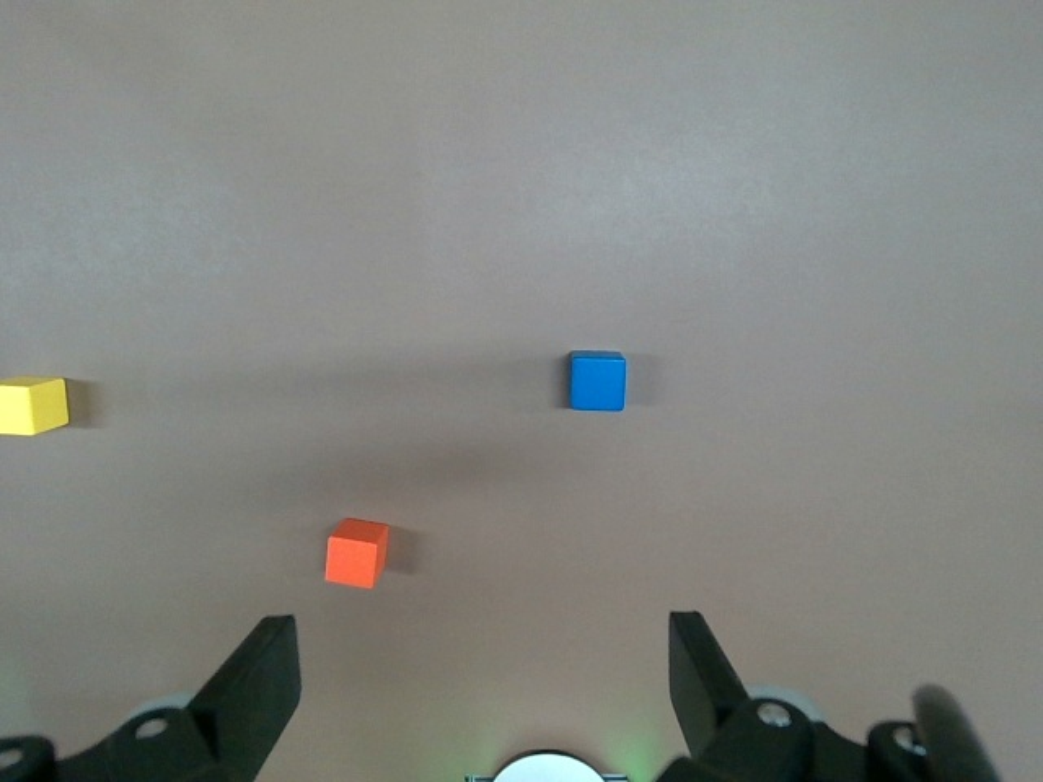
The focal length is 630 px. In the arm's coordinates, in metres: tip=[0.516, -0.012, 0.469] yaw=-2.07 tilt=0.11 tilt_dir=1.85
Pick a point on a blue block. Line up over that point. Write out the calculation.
Blue block: at (598, 370)
Where the gripper would land: (546, 363)
Offset right in the picture ≈ 0.050 m
Offset up in the picture ≈ 0.000 m
Picture right, in the arm's axes = (cos(yaw), sin(yaw)) = (cos(-2.07), sin(-2.07)) = (-0.479, -0.878)
Picture up, in the arm's axes = (-sin(yaw), cos(yaw)) = (0.878, -0.479)
Move = offset right · picture right + offset up · picture up = 0.050 · (-0.479, -0.878) + 0.000 · (0.878, -0.479) = (-0.024, -0.044) m
Target = tip + move = (0.516, -0.012) + (-0.024, -0.044) = (0.492, -0.056) m
Length of the move = √((-0.024)² + (-0.044)²) = 0.050 m
Lined up before the move (within 0.02 m)? 0.050 ≥ 0.02, so no
